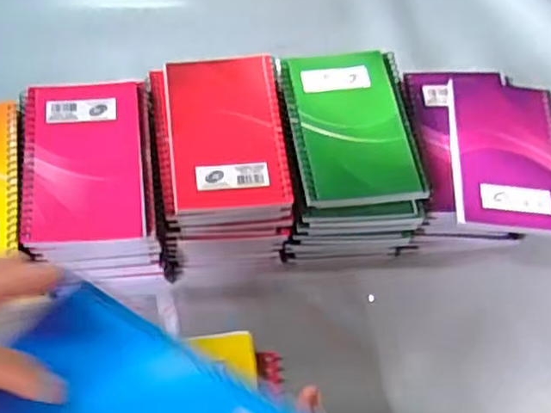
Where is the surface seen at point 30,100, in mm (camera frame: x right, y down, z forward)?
(-179, -78, 465)

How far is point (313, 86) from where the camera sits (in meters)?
0.517

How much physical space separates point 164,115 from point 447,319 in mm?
269

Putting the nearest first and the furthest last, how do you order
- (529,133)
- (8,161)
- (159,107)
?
1. (8,161)
2. (159,107)
3. (529,133)

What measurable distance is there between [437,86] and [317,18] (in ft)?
0.542

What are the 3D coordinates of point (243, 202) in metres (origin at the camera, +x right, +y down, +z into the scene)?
(-0.023, -0.002, 0.458)

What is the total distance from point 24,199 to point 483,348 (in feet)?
1.172

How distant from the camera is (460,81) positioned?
55.8cm

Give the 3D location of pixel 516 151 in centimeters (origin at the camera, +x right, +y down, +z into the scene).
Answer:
(17.8, -3.9, 52.7)

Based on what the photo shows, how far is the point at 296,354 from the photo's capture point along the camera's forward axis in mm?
508

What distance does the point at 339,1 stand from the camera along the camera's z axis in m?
0.678

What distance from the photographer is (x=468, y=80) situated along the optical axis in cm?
56.1

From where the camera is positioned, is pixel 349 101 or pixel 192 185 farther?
pixel 349 101

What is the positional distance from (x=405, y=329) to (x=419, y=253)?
0.067 metres

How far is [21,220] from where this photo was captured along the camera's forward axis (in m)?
0.415

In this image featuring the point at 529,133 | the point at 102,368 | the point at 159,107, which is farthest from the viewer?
the point at 529,133

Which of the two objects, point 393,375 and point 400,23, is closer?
point 393,375

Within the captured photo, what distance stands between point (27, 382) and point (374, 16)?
541mm

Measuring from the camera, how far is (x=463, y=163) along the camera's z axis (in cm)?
50.9

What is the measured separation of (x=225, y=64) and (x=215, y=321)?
19.9 centimetres

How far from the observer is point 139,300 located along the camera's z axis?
513 mm

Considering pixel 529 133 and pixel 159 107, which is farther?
pixel 529 133

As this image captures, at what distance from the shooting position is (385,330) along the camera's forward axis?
1.672 ft
